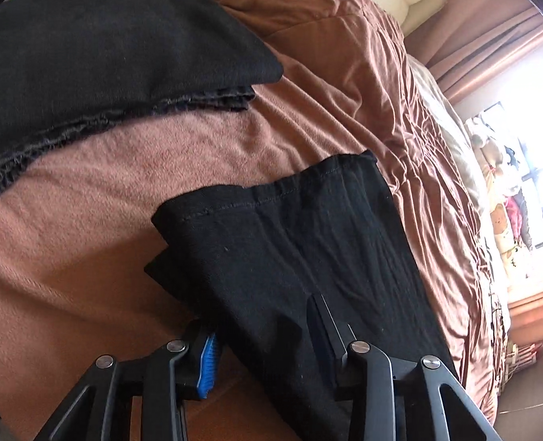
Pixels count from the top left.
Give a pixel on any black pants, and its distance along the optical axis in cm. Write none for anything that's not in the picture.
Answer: (304, 247), 17.0 centimeters
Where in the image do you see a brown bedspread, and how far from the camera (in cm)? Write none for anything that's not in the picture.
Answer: (113, 183), 11.8 centimeters
